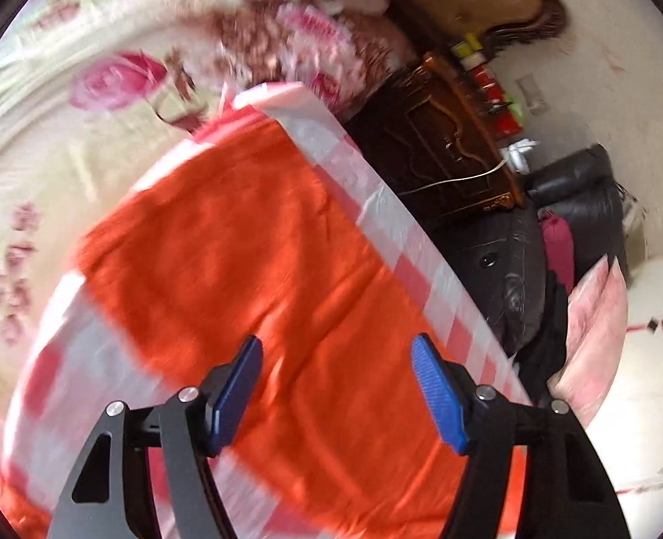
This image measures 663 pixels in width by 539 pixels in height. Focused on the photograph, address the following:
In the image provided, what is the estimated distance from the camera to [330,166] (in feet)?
0.823

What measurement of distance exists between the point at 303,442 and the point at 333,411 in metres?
0.038

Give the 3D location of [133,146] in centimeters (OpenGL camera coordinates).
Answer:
(-24.0, 14.7, -24.3)

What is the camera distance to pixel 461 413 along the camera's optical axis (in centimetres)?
6.6

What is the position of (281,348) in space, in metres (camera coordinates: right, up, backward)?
(-0.038, -0.059, -0.198)

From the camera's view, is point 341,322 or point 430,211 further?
point 430,211

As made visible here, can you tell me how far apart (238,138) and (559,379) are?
102.6cm

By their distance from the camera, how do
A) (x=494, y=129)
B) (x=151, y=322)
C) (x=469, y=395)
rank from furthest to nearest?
(x=494, y=129) > (x=151, y=322) > (x=469, y=395)

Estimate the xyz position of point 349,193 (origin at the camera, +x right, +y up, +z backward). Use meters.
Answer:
(0.017, 0.073, -0.259)

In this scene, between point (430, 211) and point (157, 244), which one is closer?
point (157, 244)

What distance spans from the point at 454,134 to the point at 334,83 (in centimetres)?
42.8

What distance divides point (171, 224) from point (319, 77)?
45.6cm

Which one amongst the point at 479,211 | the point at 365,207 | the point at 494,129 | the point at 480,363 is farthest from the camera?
the point at 479,211

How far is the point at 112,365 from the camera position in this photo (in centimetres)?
12.9

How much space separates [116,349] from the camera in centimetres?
13.2

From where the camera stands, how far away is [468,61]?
67.4cm

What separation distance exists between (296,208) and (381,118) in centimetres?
73.5

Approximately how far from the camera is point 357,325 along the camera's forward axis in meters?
0.241

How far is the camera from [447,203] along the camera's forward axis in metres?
0.910

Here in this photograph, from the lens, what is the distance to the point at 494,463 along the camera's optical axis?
4.5 centimetres

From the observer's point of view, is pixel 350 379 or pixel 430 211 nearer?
pixel 350 379

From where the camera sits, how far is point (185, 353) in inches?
6.27

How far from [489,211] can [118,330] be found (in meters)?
1.030
